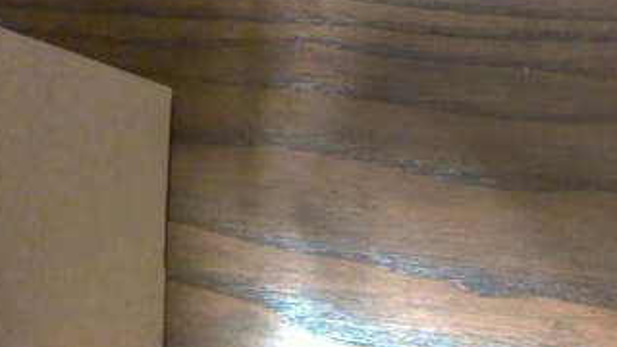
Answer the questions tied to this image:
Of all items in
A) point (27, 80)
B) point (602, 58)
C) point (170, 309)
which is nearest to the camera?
point (27, 80)

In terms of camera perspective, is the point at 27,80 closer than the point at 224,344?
Yes

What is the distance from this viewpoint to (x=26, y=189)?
112mm

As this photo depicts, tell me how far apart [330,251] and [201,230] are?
0.034 m

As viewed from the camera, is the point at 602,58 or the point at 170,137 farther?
the point at 170,137

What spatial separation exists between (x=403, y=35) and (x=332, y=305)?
0.069 meters

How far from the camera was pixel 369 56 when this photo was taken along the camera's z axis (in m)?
0.156

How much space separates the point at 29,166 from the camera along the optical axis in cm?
11.3

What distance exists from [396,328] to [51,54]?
0.315 feet

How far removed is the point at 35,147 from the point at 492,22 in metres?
0.103

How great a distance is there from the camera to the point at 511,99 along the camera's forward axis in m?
0.148

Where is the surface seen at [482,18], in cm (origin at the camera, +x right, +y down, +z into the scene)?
(4.3, -3.8, 15.0)

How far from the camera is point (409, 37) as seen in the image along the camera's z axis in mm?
154

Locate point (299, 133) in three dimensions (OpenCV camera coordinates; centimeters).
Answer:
(-0.2, -1.0, 15.9)

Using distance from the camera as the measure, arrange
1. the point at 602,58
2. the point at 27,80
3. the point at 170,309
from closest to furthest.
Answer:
the point at 27,80
the point at 602,58
the point at 170,309

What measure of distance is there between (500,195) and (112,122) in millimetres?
90

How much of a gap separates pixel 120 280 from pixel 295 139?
5.2 cm

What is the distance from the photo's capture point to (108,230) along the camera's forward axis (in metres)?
0.138

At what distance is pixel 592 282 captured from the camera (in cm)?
14.2

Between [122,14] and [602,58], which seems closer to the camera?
[602,58]

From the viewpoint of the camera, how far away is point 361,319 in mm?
154

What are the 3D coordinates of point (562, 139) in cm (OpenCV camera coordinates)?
(6.1, -0.8, 14.5)

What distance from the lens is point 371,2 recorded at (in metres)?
0.156
